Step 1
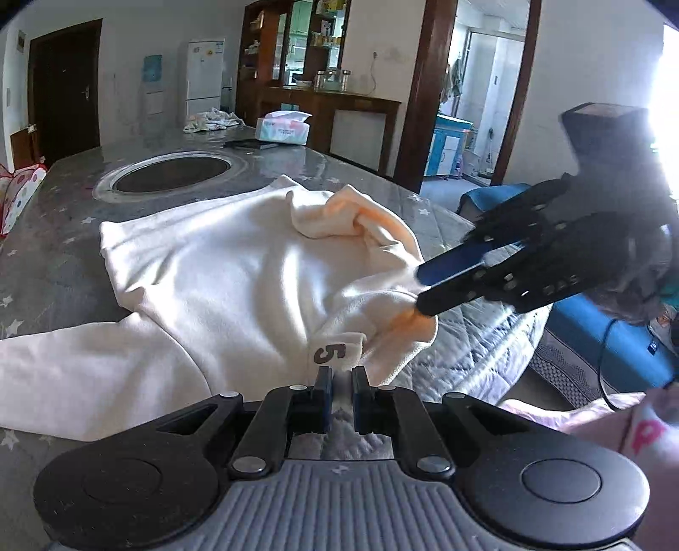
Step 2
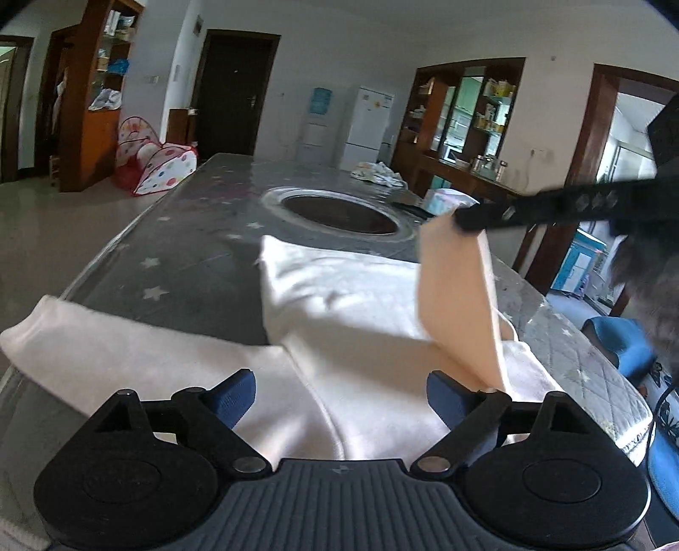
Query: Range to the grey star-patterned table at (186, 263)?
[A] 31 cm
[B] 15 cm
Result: [A] 31 cm
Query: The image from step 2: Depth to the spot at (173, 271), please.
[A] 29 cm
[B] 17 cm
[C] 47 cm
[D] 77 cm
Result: [A] 29 cm
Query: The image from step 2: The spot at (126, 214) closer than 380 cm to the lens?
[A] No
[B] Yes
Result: [B] Yes
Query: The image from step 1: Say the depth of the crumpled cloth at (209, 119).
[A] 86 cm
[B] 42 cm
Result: [A] 86 cm
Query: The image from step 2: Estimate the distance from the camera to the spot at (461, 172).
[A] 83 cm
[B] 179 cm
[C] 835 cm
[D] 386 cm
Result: [B] 179 cm
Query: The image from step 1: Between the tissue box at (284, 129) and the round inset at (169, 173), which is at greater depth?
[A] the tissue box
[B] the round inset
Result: [A] the tissue box
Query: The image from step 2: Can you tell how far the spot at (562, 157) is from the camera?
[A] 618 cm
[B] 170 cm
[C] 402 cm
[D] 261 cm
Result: [B] 170 cm
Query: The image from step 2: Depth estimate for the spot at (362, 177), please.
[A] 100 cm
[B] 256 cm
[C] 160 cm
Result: [A] 100 cm
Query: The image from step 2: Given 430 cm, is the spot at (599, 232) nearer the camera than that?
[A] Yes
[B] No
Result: [A] Yes
